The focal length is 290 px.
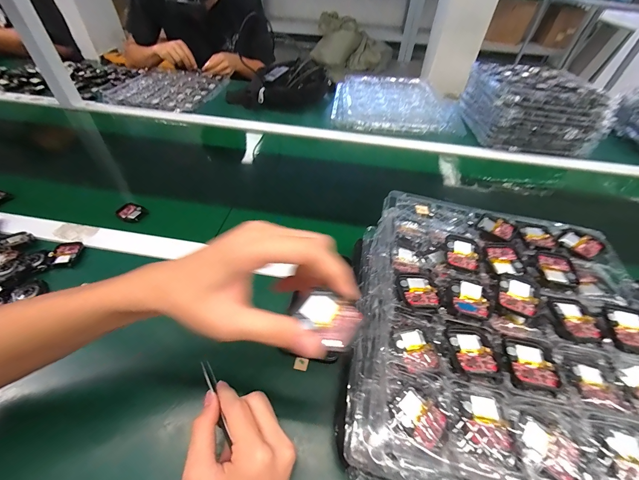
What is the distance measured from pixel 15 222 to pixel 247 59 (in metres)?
0.945

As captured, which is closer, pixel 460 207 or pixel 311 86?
pixel 460 207

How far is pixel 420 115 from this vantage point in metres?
0.770

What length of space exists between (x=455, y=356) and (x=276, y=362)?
21.0 centimetres

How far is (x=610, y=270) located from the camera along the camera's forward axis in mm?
325

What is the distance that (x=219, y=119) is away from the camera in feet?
2.560

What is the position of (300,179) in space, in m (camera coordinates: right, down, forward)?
(-0.044, -0.141, 0.678)

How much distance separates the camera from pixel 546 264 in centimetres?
31.8

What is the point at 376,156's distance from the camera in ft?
2.571

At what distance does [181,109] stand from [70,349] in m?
0.745

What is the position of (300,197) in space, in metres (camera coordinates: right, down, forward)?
(-0.046, -0.104, 0.702)

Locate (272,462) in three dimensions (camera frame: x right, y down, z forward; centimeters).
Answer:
(-3.6, 16.9, 22.1)

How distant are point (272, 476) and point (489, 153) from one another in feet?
2.722

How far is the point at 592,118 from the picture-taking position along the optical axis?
672 millimetres

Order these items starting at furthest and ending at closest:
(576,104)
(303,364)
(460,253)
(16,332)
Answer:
(576,104)
(303,364)
(460,253)
(16,332)

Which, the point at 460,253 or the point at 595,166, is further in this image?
the point at 595,166

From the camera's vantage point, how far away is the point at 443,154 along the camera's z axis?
0.771m

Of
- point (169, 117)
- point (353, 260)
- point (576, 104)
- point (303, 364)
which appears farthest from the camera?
point (169, 117)

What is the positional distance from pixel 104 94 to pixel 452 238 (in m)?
1.010

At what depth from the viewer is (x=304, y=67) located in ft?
2.653

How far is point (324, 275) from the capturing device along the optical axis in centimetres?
20.2

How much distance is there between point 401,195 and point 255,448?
312mm

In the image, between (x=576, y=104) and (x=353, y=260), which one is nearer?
(x=353, y=260)
